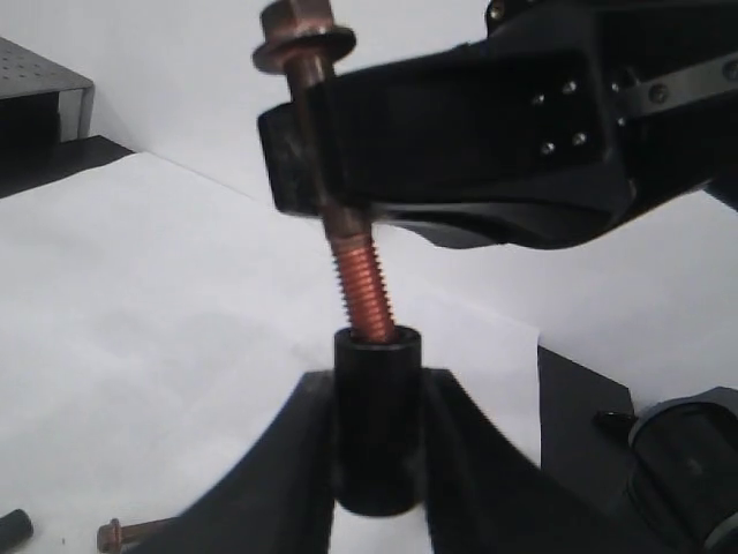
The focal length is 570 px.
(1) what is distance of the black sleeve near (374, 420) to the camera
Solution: 10.5 centimeters
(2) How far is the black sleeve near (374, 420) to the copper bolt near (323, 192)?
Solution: 4.5 centimeters
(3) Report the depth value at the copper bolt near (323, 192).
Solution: 11.2 centimeters
